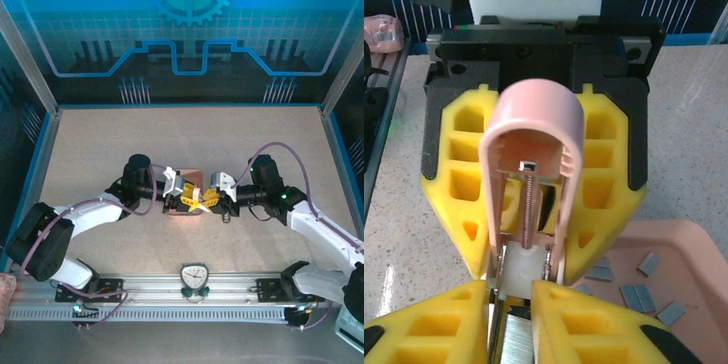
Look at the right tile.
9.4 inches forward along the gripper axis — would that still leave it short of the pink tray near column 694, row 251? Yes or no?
No
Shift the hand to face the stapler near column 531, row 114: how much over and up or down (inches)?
0.1 inches right; 2.3 inches up
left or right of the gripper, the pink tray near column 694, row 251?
Right
